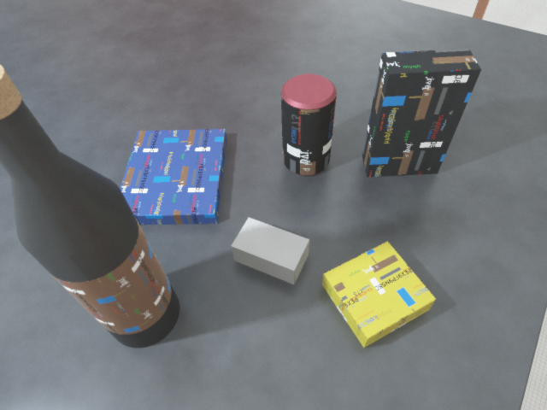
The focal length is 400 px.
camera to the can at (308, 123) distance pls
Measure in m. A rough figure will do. 0.48 m
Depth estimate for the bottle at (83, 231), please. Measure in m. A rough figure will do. 0.27 m
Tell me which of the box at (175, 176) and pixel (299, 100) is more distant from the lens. the box at (175, 176)
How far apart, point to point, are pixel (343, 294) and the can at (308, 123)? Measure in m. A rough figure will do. 0.20 m
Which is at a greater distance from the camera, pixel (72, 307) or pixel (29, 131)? pixel (72, 307)
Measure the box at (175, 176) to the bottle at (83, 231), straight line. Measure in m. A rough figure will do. 0.27 m
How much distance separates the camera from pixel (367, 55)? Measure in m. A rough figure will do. 0.73 m
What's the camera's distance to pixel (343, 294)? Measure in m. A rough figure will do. 0.42 m
